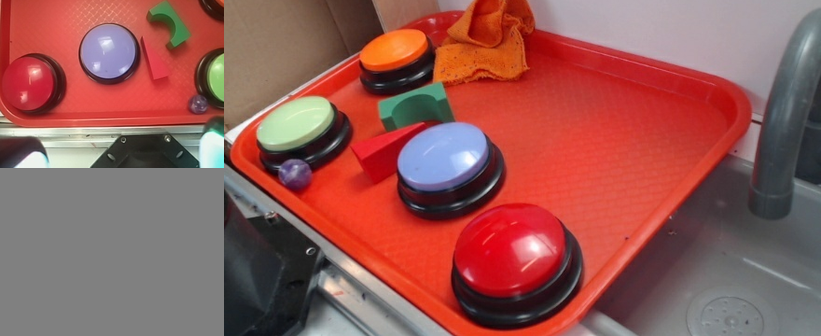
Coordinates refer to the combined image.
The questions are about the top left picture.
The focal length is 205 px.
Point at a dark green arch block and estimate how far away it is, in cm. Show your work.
Position in the image: (170, 24)
Edges: (155, 6), (181, 43)
Apparent size = sqrt((181 - 155)^2 + (43 - 6)^2) = 45 px
Real size ≈ 6.1 cm
Depth = focal length * real size / apparent size = 205 * 6.1 / 45 = 27.8 cm
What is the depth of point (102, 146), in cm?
29.1
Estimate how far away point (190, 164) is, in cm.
27.2
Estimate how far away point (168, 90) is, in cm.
29.8
